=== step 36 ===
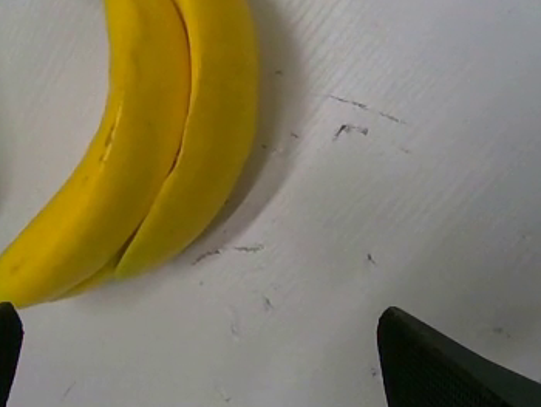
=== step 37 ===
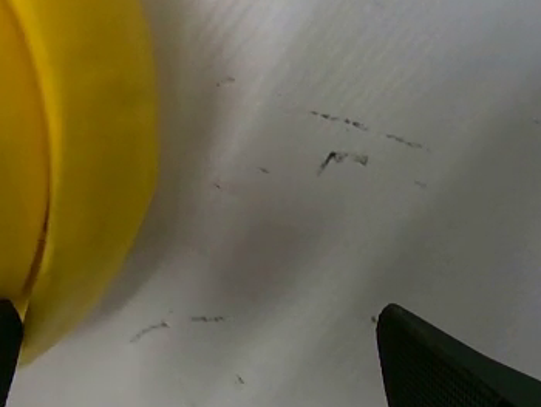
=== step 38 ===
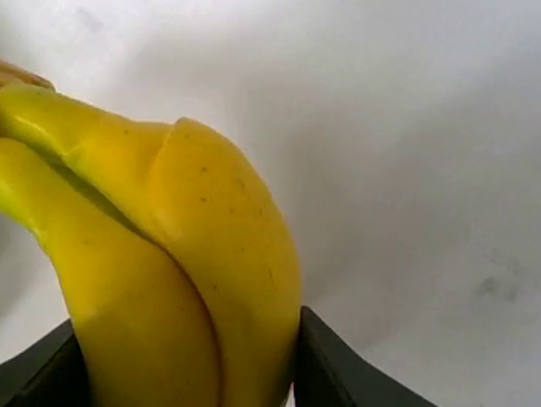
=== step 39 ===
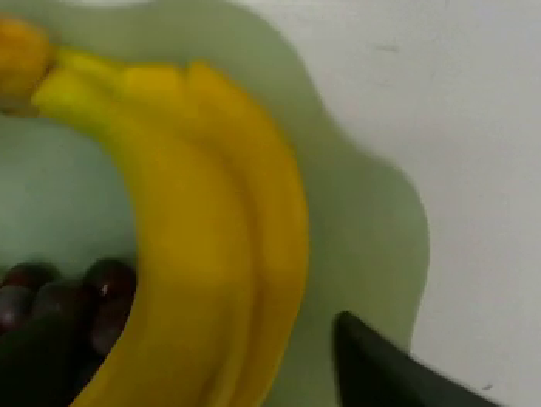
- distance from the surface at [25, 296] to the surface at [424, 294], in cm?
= 16.8
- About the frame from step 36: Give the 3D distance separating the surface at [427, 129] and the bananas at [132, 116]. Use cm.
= 11.7
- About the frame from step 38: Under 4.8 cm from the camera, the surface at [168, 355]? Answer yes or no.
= No
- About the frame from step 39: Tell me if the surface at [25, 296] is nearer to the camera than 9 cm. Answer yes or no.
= No
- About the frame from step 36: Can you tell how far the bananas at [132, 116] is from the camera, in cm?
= 20.6
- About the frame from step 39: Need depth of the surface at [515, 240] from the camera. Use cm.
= 27.2
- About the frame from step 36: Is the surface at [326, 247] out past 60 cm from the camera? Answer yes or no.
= No
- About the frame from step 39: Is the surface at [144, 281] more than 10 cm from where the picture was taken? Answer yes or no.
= Yes
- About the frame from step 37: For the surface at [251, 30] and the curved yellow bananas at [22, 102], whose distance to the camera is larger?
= surface at [251, 30]
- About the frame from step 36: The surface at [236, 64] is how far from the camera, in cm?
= 22.1
